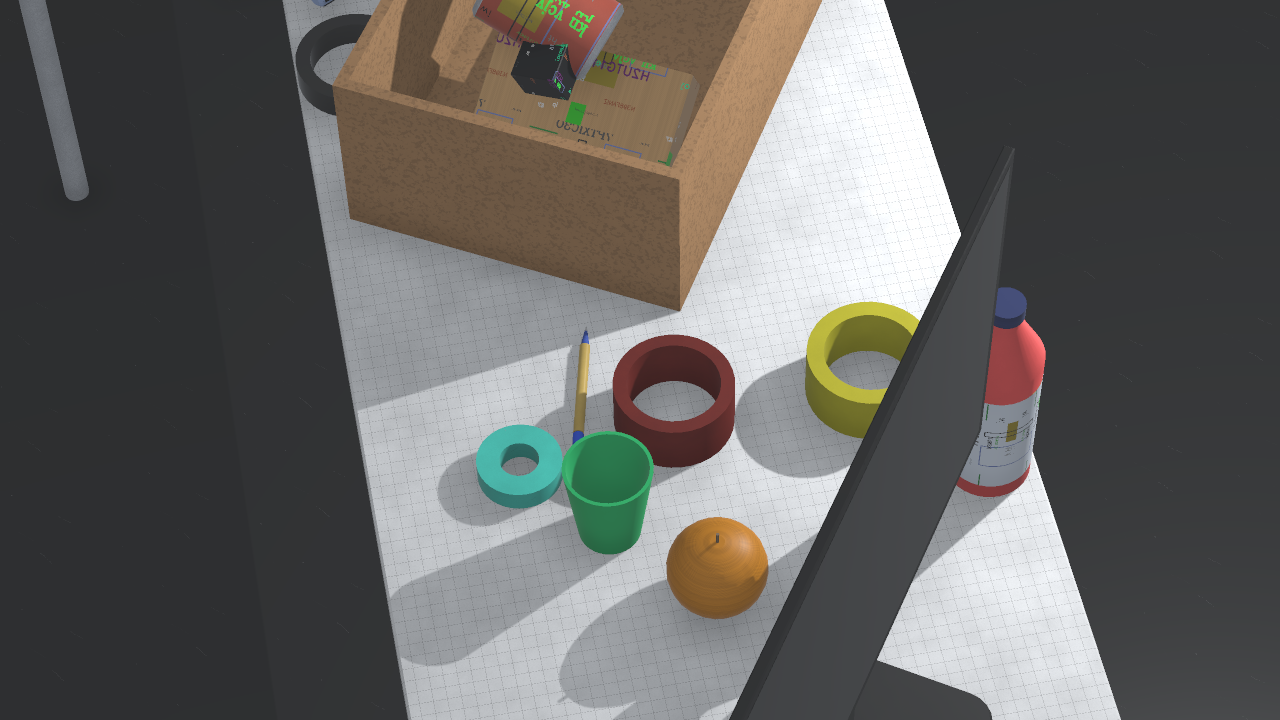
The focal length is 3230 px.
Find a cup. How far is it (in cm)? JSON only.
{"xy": [608, 489], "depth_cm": 256.3}
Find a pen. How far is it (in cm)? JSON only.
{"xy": [581, 388], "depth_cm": 263.7}
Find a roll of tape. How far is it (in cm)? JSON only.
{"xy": [844, 340], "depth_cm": 264.8}
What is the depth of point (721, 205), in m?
2.736
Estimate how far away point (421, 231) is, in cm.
273.8
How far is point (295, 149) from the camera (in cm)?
382.9
